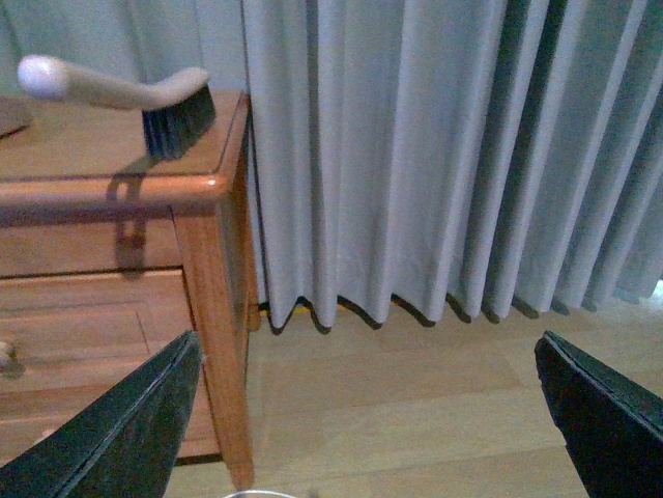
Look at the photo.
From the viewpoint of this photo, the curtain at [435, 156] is 31 in away.
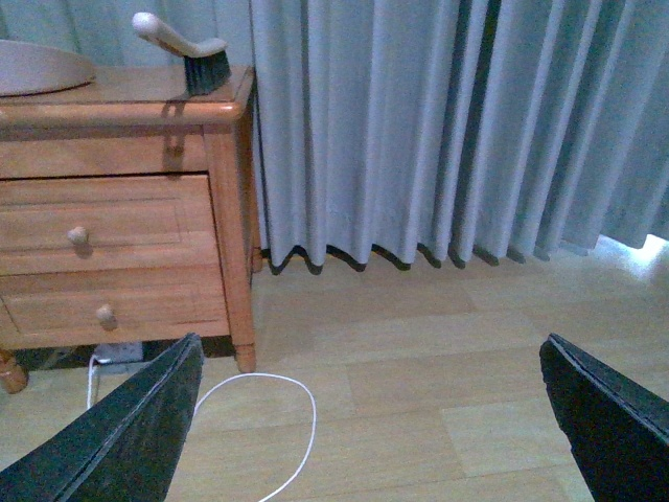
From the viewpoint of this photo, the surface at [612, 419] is 3 in away.
